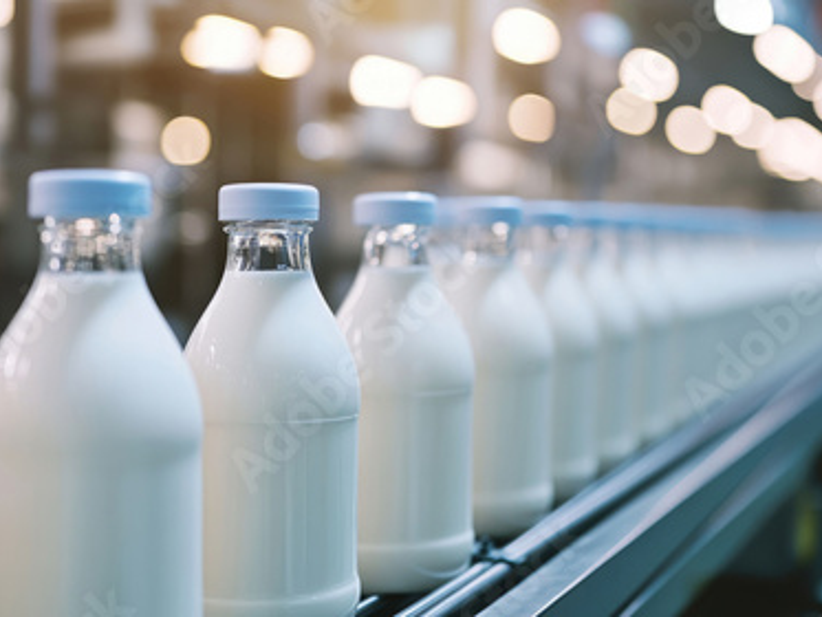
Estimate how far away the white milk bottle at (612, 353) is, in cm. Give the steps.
Opposite edges: (596, 202), (624, 457)
Real span ≈ 31.0 cm
Apparent span = √((624 - 596)² + (457 - 202)²) = 257 px
Focal length ≈ 1040 px
Distance = focal length · real span / apparent span = 1040 · 31.0 / 257 = 125.4 cm
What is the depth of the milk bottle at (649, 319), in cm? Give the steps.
Opposite edges: (633, 205), (660, 436)
Real span ≈ 31.5 cm
Apparent span = √((660 - 633)² + (436 - 205)²) = 233 px
Distance = focal length · real span / apparent span = 1040 · 31.5 / 233 = 140.6 cm
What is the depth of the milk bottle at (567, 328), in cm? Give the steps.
Opposite edges: (544, 202), (587, 483)
Real span ≈ 30.4 cm
Apparent span = √((587 - 544)² + (483 - 202)²) = 284 px
Distance = focal length · real span / apparent span = 1040 · 30.4 / 284 = 111.3 cm
